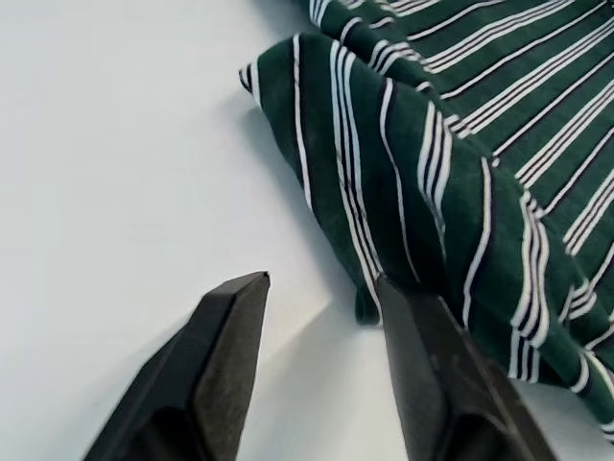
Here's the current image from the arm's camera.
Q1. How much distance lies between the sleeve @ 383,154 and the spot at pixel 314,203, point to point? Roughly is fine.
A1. The real-world distance between the sleeve @ 383,154 and the spot at pixel 314,203 is approximately 35 millimetres.

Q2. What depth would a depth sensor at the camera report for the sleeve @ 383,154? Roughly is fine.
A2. From where the picture was taken, the sleeve @ 383,154 is about 114 millimetres away.

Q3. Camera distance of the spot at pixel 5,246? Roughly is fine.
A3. Along the camera's viewing axis, the spot at pixel 5,246 is 105 millimetres out.

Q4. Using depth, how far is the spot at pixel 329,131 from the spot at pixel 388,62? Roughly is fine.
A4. Taking depth into account, the spot at pixel 329,131 and the spot at pixel 388,62 are 55 millimetres apart.

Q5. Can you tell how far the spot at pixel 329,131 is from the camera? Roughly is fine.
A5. The spot at pixel 329,131 appears at a camera distance of 121 millimetres.

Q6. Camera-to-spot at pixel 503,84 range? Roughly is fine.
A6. In this image, the depth of the spot at pixel 503,84 is roughly 183 millimetres.

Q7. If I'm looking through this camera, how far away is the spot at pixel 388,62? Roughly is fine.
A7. The image puts the spot at pixel 388,62 at a depth of 142 millimetres.

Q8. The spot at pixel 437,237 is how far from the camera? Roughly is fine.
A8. The spot at pixel 437,237 sits 107 millimetres from the camera.

